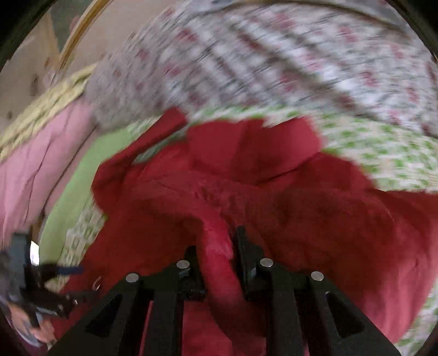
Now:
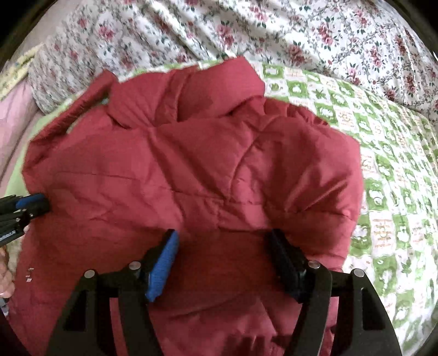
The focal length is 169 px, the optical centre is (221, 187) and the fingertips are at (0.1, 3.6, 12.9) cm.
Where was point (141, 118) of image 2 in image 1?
[221, 165]
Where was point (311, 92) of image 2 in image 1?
[359, 141]
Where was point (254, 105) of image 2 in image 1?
[315, 162]
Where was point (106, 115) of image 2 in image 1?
[183, 154]
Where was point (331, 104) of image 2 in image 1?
[375, 152]
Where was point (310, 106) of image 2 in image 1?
[357, 156]
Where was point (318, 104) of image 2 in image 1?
[364, 154]
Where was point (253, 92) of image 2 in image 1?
[315, 149]
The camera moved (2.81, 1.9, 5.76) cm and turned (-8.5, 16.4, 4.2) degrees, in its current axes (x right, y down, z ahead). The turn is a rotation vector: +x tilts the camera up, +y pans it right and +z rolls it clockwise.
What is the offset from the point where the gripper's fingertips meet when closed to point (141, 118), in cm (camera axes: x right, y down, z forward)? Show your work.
In image 1: (221, 165)
Lens distortion: too large to triangulate
Depth by eye ≈ 20.5 cm
Right of the camera ≈ -11.3 cm
Down from the camera ≈ -9.7 cm
From the fingertips = (right, down, depth) - fingertips = (-11.3, -9.7, 20.5) - (0.1, 3.6, 12.9) = (-11.4, -13.3, 7.6) cm
Would closing now pinch that exact spot? no
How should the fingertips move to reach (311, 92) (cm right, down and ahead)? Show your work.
In image 1: (359, 141)
Lens distortion: too large to triangulate
Depth by eye ≈ 22.2 cm
Right of the camera ≈ 15.3 cm
Down from the camera ≈ -16.2 cm
From the fingertips = (right, down, depth) - fingertips = (15.3, -16.2, 22.2) - (0.1, 3.6, 12.9) = (15.2, -19.8, 9.3) cm
Would closing now pinch that exact spot? no
